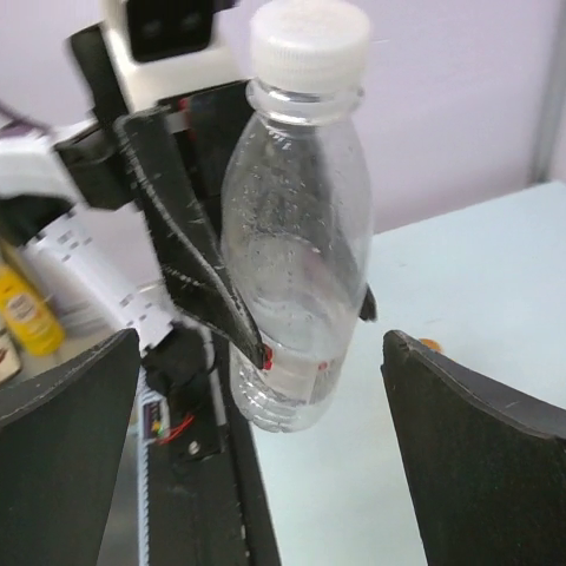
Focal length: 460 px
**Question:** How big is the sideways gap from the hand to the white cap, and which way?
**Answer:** 1.3 centimetres to the right.

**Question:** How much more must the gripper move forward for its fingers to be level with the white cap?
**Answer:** Approximately 3.9 centimetres.

